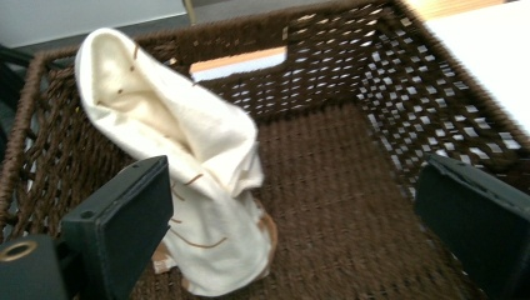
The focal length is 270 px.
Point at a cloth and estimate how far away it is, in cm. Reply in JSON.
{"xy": [160, 115], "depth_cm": 15.9}
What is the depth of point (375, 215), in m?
0.235
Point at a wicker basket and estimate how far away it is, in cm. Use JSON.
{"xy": [369, 101], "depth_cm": 27.6}
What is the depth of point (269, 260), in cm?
19.0
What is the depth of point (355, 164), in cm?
26.0
